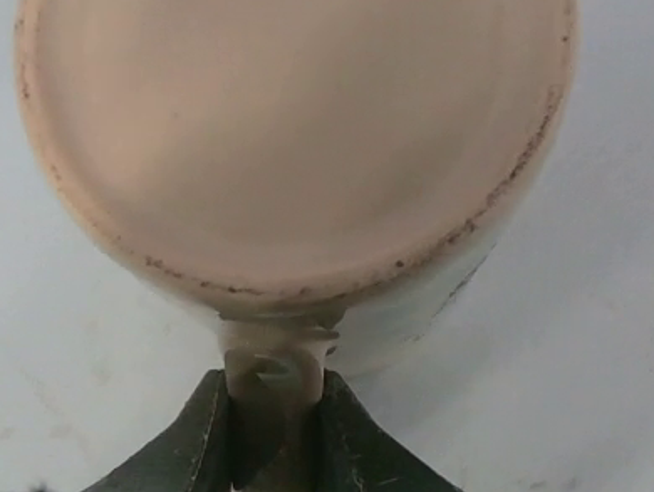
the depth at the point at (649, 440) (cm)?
20 cm

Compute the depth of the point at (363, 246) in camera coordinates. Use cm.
8 cm

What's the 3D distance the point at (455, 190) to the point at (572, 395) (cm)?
15 cm

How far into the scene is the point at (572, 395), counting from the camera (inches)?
8 in

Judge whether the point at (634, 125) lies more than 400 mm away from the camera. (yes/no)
no

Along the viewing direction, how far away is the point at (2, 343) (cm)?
22 cm

